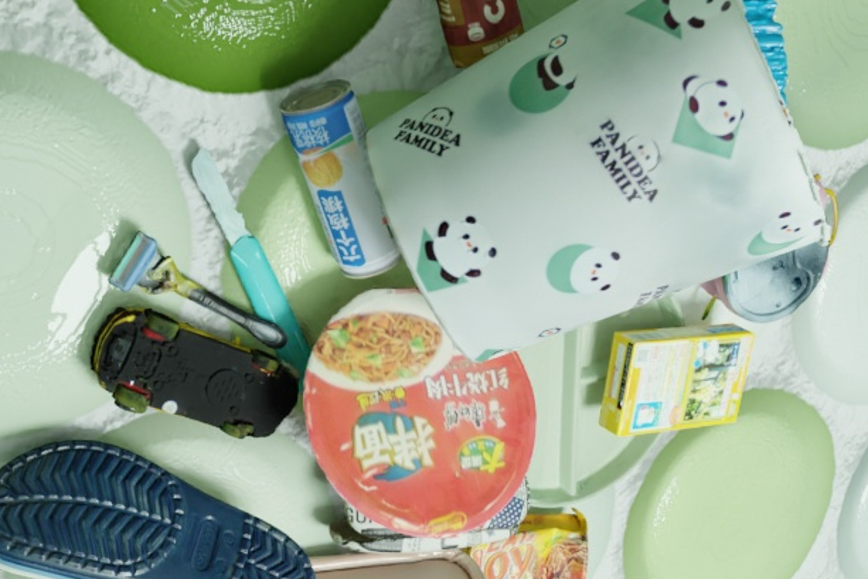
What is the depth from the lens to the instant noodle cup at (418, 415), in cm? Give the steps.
Edge pixels: (415, 290), (415, 540)
Actual span across the view ~ 19.1 cm
Apparent span = 540 - 290 = 250 px
Focal length ~ 1300 px
Distance from the camera = focal length * actual span / apparent span = 1300 * 19.1 / 250 = 99.3 cm
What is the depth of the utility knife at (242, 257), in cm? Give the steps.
Edge pixels: (191, 146), (303, 369)
Actual span across the view ~ 18.2 cm
Apparent span = sqrt((303 - 191)**2 + (369 - 146)**2) = 250 px
Distance from the camera = focal length * actual span / apparent span = 1300 * 18.2 / 250 = 94.6 cm
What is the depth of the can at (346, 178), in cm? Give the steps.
Edge pixels: (311, 83), (375, 275)
Actual span across the view ~ 14.5 cm
Apparent span = sqrt((375 - 311)**2 + (275 - 83)**2) = 202 px
Distance from the camera = focal length * actual span / apparent span = 1300 * 14.5 / 202 = 93.3 cm
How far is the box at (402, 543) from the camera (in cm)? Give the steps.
Edge pixels: (334, 537), (528, 509)
Actual span across the view ~ 15.9 cm
Apparent span = sqrt((528 - 334)**2 + (537 - 509)**2) = 196 px
Distance from the camera = focal length * actual span / apparent span = 1300 * 15.9 / 196 = 105.5 cm
